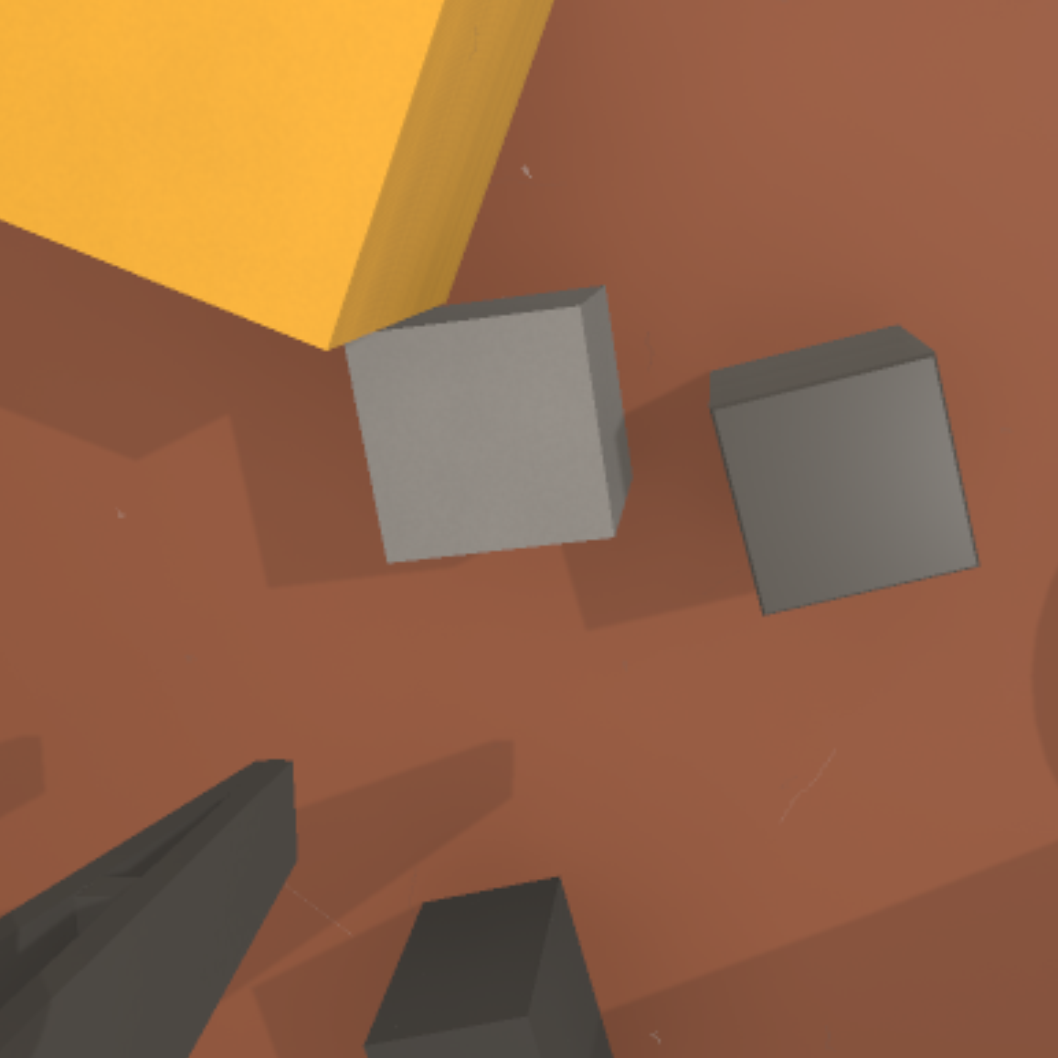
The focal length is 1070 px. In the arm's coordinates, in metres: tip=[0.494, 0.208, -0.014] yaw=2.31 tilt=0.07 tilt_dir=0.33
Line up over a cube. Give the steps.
Cube: pixel (206, 20)
Where the gripper would land: (698, 549)
Gap right in the picture ≈ -0.049 m
Gap up in the picture ≈ 0.072 m
Picture right, in the arm's axes = (cos(yaw), sin(yaw)) = (cos(2.31), sin(2.31)) = (-0.674, 0.739)
Picture up, in the arm's axes = (-sin(yaw), cos(yaw)) = (-0.739, -0.674)
Move = gap right × picture right + gap up × picture up = -0.049 × (-0.674, 0.739) + 0.072 × (-0.739, -0.674) = (-0.020, -0.085) m
New position = tip + move = (0.494, 0.208) + (-0.020, -0.085) = (0.474, 0.123) m
Distance to move = √((-0.020)² + (-0.085)²) = 0.087 m
Lined up to begin with (within 0.02 m)? 0.087 ≥ 0.02, so no
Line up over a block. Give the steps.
Block: pixel (842, 470)
Where the gripper would land: (698, 549)
Gap right in the picture ≈ 0.019 m
Gap up in the picture ≈ 0.021 m
Picture right, in the arm's axes = (cos(yaw), sin(yaw)) = (cos(2.31), sin(2.31)) = (-0.674, 0.739)
Picture up, in the arm's axes = (-sin(yaw), cos(yaw)) = (-0.739, -0.674)
Move = gap right × picture right + gap up × picture up = 0.019 × (-0.674, 0.739) + 0.021 × (-0.739, -0.674) = (-0.028, 0.000) m
New position = tip + move = (0.494, 0.208) + (-0.028, 0.000) = (0.466, 0.208) m
Distance to move = √((-0.028)² + 0.000²) = 0.028 m
Lined up to begin with (within 0.02 m)? 0.028 ≥ 0.02, so no
